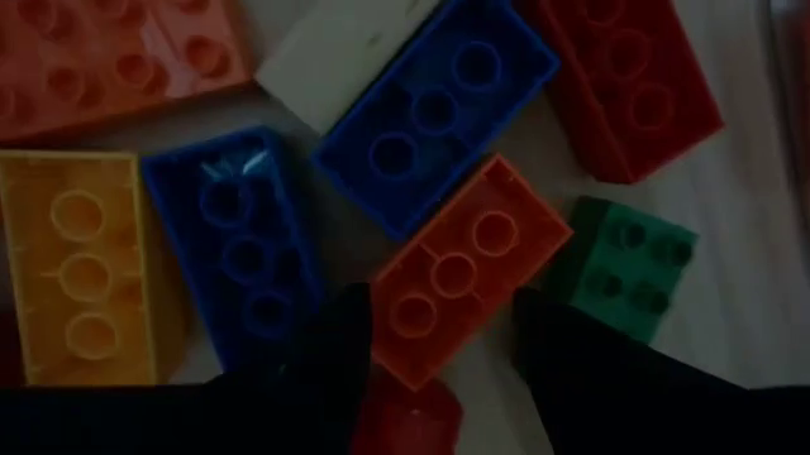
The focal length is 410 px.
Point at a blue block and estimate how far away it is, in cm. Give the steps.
Pixel: (476, 63)
Opposite edges: (391, 67), (483, 148)
Span in the image = √((483 − 391)² + (148 − 67)²) = 123 px
Real span ≈ 3.0 cm
Depth = focal length × real span / span in the image = 410 × 3.0 / 123 = 10.0 cm
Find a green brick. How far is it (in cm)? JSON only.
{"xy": [620, 264], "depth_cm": 11.8}
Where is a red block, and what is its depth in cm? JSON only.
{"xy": [628, 89], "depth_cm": 11.1}
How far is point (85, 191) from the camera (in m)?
0.105
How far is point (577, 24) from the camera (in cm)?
10.9
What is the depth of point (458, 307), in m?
0.107
